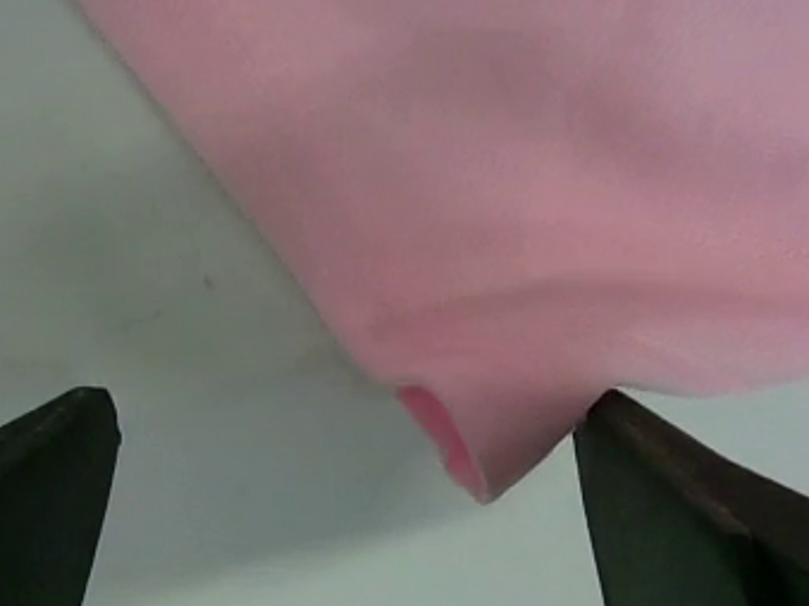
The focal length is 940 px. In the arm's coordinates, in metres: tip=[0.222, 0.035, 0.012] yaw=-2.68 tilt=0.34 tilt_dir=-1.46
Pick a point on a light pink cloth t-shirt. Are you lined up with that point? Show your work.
Light pink cloth t-shirt: at (650, 56)
Spot straight below the gripper: (334, 352)
Offset right in the picture ≈ 0.049 m
Offset up in the picture ≈ 0.052 m
Picture right, in the arm's axes = (cos(yaw), sin(yaw)) = (cos(-2.68), sin(-2.68)) = (-0.895, -0.445)
Picture up, in the arm's axes = (-sin(yaw), cos(yaw)) = (0.445, -0.895)
Move = offset right × picture right + offset up × picture up = 0.049 × (-0.895, -0.445) + 0.052 × (0.445, -0.895) = (-0.021, -0.068) m
Goal = tip + move = (0.222, 0.035) + (-0.021, -0.068) = (0.201, -0.033) m
Length of the move = √((-0.021)² + (-0.068)²) = 0.071 m
Lined up (within 0.02 m)? 0.071 ≥ 0.02, so no
